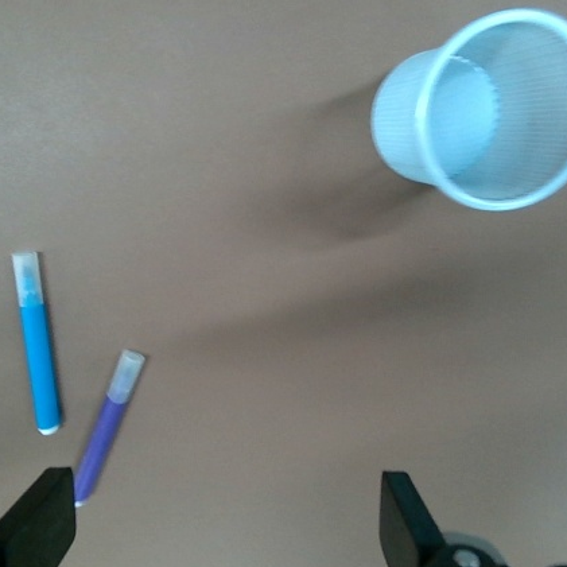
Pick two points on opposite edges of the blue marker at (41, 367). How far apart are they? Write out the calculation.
True size ≈ 13.1 cm
Edge pixels: (24, 253), (51, 433)
Size in the image = √((51 - 24)² + (433 - 253)²) = 182 px
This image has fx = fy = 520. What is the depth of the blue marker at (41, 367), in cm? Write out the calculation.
Depth = focal length · true size / size in the image = 520 · 13.1 / 182 = 37.4 cm
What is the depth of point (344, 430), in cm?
40.1
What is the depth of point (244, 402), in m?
0.39
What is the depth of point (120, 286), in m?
0.36
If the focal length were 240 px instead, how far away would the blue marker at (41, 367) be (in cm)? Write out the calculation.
Depth = focal length · true size / size in the image = 240 · 13.1 / 182 = 17.3 cm
